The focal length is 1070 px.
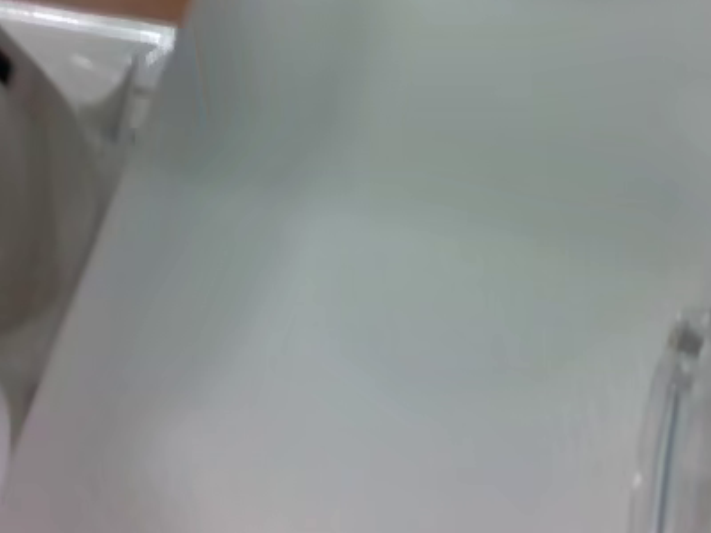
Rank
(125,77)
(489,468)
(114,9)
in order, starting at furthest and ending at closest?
(114,9) → (125,77) → (489,468)

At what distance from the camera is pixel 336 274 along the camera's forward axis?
259mm

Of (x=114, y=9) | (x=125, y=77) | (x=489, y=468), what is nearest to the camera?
(x=489, y=468)

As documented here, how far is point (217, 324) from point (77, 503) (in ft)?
0.16

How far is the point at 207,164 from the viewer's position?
270 millimetres

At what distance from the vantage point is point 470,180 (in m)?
0.26

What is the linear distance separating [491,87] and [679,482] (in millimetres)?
105

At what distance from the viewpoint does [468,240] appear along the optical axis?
25.9 centimetres

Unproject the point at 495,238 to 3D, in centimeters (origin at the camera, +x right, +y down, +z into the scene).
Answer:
(3.4, -0.7, 25.8)

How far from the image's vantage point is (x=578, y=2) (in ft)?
0.89

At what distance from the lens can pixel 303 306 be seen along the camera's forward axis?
258 mm

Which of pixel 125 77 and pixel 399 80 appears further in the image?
pixel 125 77

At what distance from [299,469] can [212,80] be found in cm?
10.1

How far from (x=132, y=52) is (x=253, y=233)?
0.63 meters

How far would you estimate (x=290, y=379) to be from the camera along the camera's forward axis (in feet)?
0.83

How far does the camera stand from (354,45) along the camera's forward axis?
275mm

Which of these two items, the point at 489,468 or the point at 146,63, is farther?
the point at 146,63

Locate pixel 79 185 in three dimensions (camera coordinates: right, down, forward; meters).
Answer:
(-0.182, -0.054, 0.726)

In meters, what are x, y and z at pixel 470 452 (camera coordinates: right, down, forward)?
(0.026, 0.042, 0.245)

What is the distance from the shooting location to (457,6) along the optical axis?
27.5 cm

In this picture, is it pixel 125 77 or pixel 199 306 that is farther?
pixel 125 77

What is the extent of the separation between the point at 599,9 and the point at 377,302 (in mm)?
95

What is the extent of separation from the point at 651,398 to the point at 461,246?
57mm
